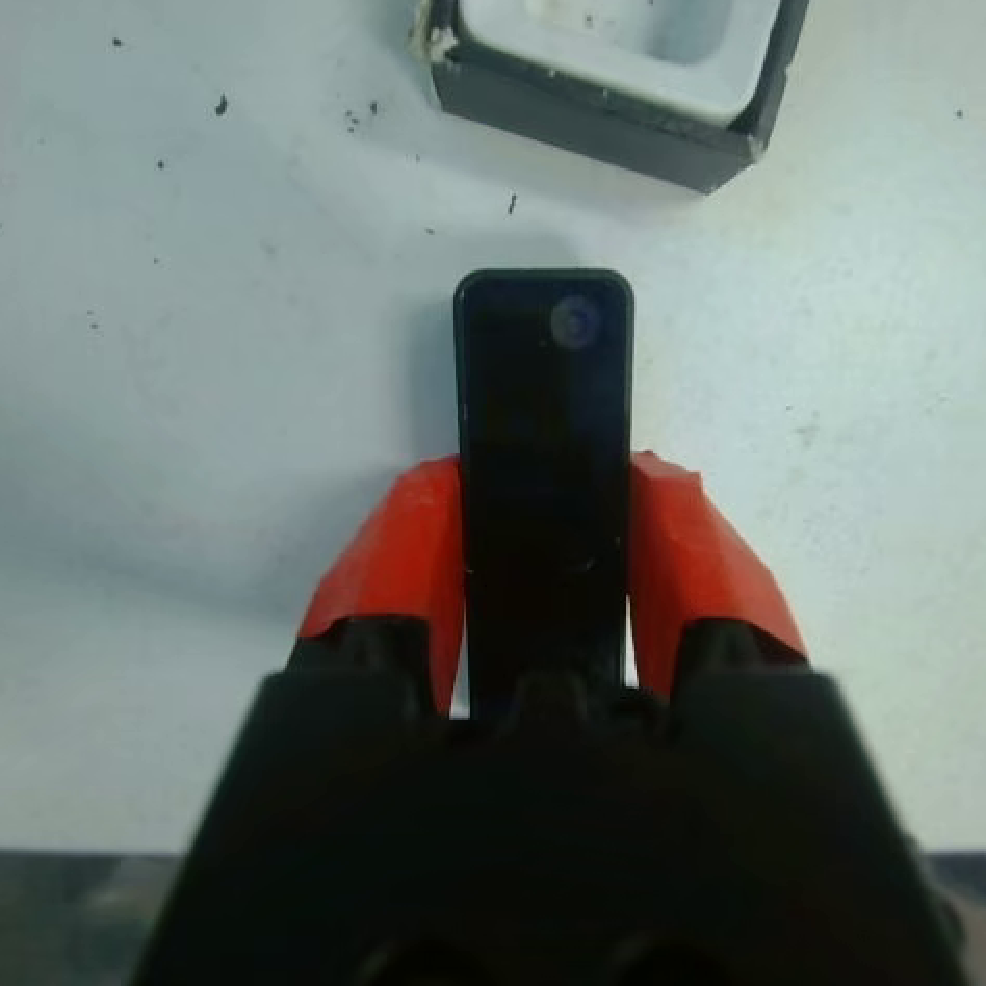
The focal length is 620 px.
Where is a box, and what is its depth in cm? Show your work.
Position in the image: (608, 73)
Endpoints: (433, 91), (783, 91)
Span in pixels = 783 - 433 = 350 px
Actual span ~ 5.1 cm
Depth = focal length * actual span / span in pixels = 620 * 5.1 / 350 = 9.0 cm
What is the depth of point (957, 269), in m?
0.12
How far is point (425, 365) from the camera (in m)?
0.11
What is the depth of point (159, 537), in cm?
11.4
